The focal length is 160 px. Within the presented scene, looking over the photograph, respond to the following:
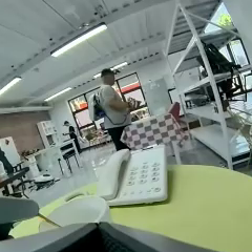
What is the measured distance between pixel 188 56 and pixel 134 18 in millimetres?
1767

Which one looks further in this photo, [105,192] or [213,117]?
[213,117]

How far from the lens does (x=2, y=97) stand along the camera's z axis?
346.0cm

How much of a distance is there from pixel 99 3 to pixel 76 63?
6.759ft

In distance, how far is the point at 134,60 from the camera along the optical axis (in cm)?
457.4

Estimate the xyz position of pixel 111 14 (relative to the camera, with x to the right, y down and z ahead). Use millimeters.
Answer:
(-190, -2019, 2596)

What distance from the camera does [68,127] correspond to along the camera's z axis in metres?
4.055

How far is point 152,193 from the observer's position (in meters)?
0.295

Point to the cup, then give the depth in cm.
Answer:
(76,210), 21.1 cm

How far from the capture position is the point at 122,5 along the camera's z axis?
8.186ft

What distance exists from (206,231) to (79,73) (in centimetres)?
454.5

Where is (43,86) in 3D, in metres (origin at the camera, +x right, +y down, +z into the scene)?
(-2.241, -1.148, 3.996)

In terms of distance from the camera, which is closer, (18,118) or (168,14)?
(168,14)

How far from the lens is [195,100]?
2718 mm

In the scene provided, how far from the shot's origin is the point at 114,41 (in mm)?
3668

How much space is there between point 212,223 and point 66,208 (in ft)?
0.733

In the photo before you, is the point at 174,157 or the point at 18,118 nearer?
the point at 174,157

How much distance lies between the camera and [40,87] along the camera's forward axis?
12.911 feet
